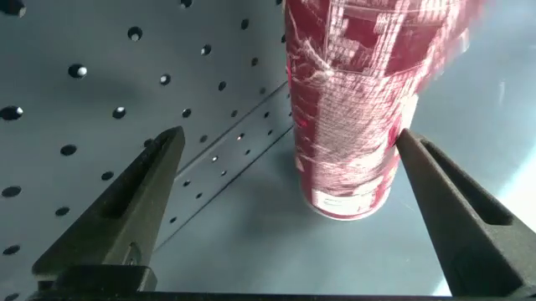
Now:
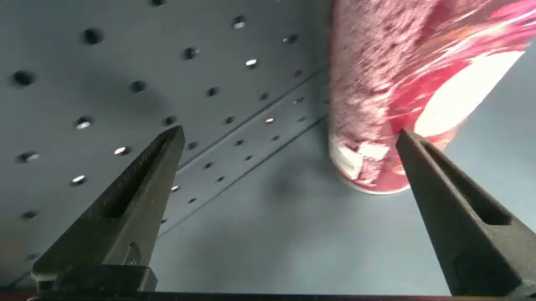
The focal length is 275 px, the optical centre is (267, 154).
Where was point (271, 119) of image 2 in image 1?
[240, 136]
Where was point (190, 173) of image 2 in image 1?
hidden
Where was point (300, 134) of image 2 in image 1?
[269, 146]
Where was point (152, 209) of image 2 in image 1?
on the gripper
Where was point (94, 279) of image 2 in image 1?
on the gripper
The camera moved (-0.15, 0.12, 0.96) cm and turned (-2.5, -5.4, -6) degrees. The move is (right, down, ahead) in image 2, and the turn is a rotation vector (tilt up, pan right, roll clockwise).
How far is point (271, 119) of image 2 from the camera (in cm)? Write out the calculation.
In image 1: (240, 136)
Lens distortion: small
Corrected for the turn = (240, 136) rotated by (2.5, 5.4, 6) degrees = (269, 123)
Parallax in y = 123 - 119 = 4 px, too small to triangulate
Estimated depth ≈ 18.2 cm
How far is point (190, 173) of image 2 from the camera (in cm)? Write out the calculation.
In image 1: hidden, so can't triangulate
Estimated depth ≈ 16.8 cm
